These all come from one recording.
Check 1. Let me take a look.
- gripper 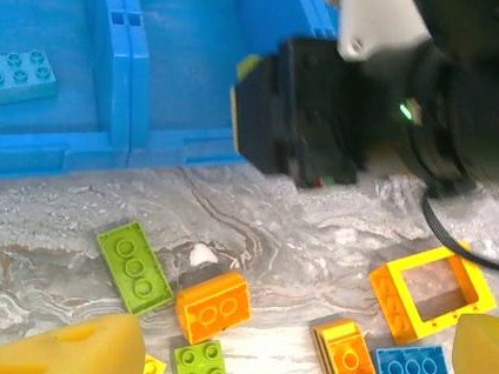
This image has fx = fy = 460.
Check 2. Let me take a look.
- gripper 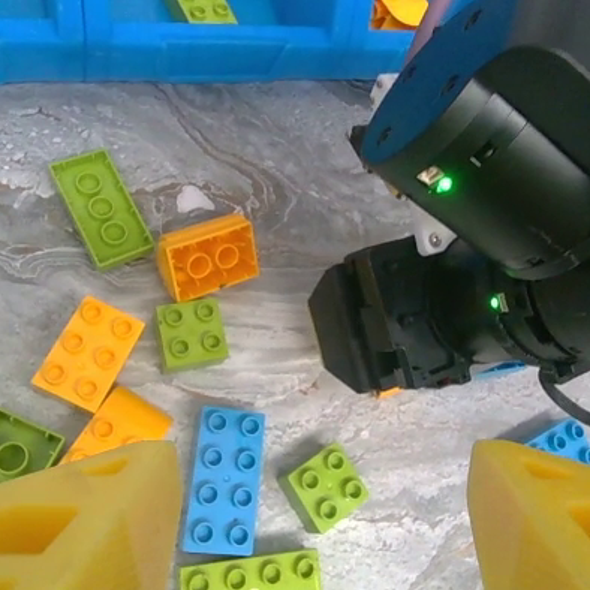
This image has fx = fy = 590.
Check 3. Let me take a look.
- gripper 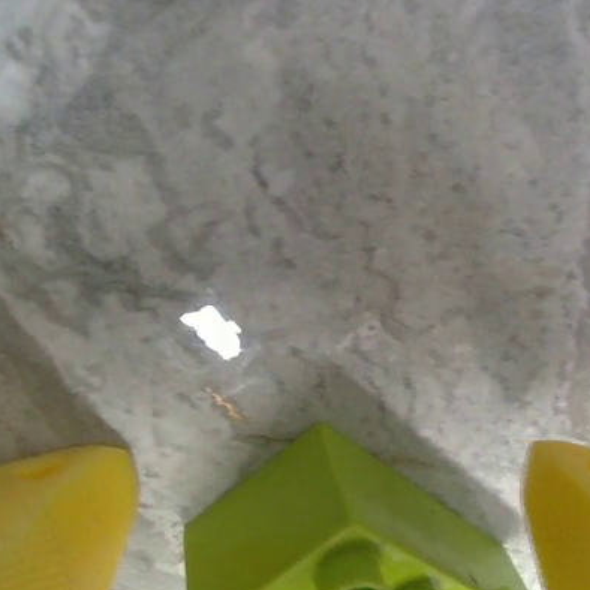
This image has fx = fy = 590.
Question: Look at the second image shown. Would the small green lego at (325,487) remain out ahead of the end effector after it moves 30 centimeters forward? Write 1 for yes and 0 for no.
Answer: 0

